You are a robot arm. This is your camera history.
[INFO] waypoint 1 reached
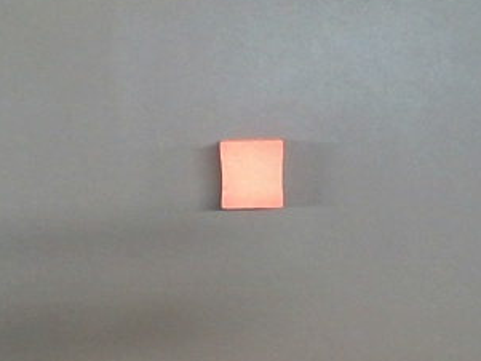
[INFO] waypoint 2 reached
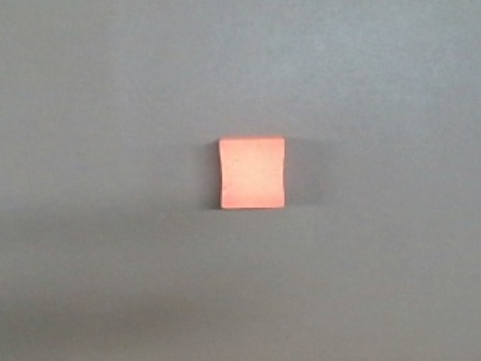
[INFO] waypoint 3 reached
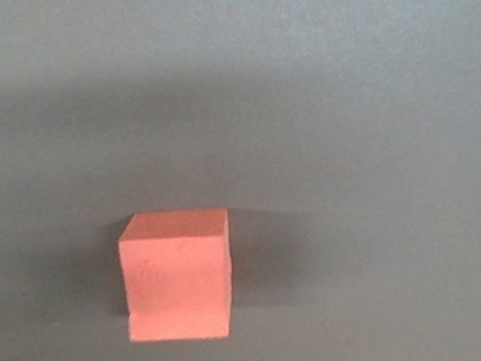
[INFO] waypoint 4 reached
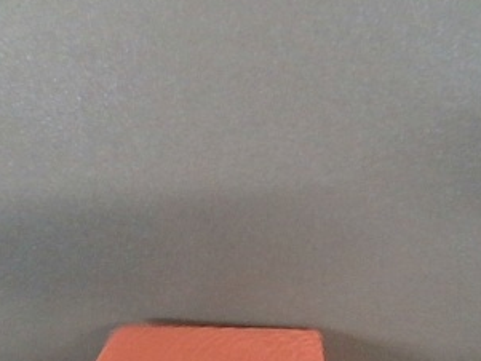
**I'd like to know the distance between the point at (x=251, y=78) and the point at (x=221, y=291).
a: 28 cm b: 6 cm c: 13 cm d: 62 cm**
b

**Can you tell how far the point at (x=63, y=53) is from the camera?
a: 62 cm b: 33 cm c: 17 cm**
c

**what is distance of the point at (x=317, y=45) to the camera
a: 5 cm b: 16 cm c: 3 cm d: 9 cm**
b

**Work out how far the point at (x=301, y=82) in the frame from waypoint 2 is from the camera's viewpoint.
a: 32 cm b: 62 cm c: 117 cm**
b

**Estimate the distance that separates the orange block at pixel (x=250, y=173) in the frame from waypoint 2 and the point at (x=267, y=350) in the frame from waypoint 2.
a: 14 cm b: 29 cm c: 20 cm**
c

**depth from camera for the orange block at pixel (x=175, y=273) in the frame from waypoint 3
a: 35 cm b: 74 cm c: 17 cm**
a

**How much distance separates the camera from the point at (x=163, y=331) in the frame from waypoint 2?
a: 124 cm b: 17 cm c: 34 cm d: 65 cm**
d

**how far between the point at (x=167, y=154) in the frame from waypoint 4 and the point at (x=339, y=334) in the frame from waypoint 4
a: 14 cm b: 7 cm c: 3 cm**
b

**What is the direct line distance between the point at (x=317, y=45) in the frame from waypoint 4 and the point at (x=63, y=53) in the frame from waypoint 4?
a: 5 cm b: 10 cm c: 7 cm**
c

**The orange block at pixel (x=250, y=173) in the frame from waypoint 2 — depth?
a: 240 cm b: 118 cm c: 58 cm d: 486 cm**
c

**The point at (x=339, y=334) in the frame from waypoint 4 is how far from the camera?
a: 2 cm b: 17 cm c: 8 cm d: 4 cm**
b

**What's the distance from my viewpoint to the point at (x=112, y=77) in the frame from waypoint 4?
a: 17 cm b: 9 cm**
a

